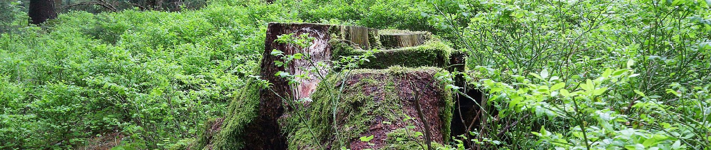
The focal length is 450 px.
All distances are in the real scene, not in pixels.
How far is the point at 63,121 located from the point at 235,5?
19.9 feet

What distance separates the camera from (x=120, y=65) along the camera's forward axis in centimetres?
577

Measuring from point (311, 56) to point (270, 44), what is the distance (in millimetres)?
394

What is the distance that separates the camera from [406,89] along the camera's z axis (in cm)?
311

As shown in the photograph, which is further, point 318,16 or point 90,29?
point 90,29

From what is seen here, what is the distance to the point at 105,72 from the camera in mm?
6332

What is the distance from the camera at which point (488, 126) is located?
407 centimetres

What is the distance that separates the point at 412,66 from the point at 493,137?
102cm

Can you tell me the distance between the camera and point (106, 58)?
6406mm

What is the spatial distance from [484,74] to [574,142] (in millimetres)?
1273

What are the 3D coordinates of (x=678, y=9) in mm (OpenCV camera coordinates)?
(1718, -346, 2395)

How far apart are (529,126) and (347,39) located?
1.87m

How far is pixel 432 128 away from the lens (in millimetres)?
3129

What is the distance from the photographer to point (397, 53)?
13.3 ft

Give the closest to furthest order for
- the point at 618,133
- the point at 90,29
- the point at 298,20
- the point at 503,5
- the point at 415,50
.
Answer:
1. the point at 618,133
2. the point at 503,5
3. the point at 415,50
4. the point at 298,20
5. the point at 90,29

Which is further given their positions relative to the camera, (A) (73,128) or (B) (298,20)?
(B) (298,20)

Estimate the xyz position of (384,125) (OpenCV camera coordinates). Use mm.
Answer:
(185, 321, 2871)

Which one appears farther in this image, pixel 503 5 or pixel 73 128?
pixel 73 128

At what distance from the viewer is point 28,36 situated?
12422 millimetres

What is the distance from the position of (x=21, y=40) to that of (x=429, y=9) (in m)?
11.6

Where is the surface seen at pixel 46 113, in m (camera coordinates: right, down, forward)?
(-4.01, 0.49, 5.83)

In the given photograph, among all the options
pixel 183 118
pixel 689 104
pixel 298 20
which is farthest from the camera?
pixel 298 20

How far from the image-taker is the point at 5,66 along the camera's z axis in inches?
325
